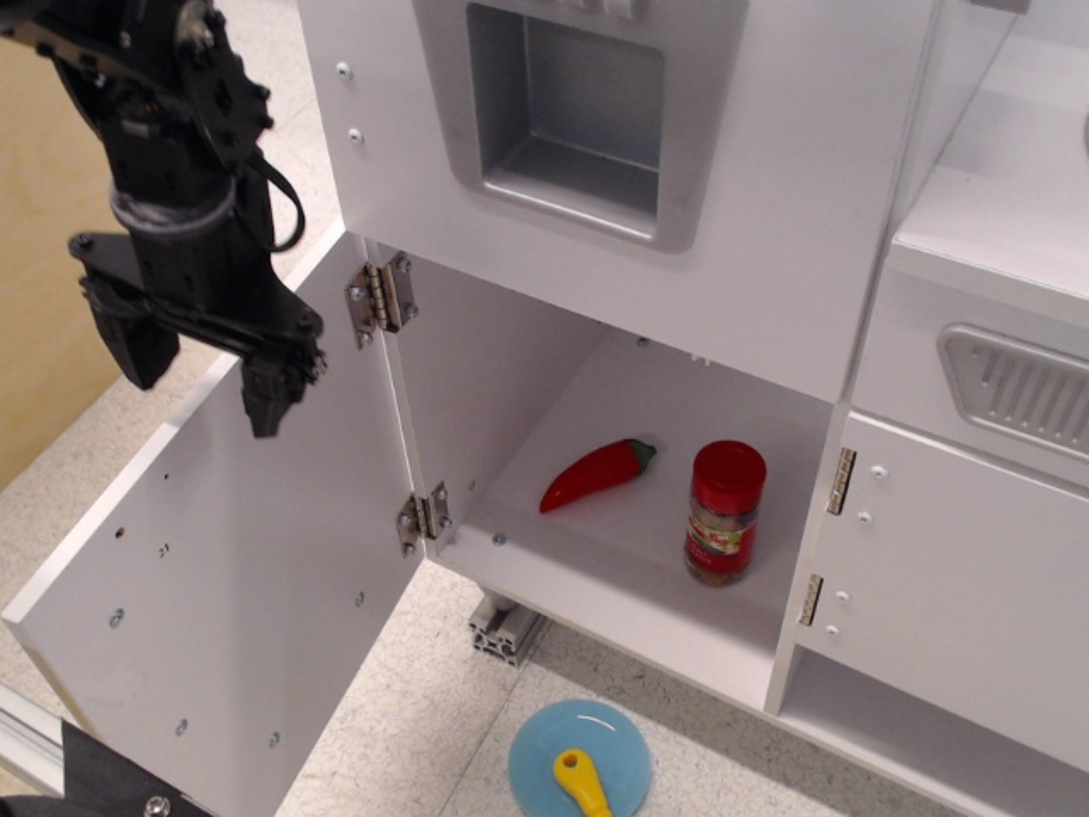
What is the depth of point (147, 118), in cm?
31.3
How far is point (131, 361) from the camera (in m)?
0.411
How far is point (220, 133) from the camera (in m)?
0.316
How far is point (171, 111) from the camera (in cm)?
31.6
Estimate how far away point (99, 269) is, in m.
0.382
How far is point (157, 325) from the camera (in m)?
0.402
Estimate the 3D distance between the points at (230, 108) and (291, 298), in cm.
8.0
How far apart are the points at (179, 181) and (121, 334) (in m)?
0.097
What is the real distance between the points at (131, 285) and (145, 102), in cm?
8.2
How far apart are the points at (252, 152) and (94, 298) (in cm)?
9.6
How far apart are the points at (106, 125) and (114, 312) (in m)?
0.096
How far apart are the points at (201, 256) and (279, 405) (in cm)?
7.0
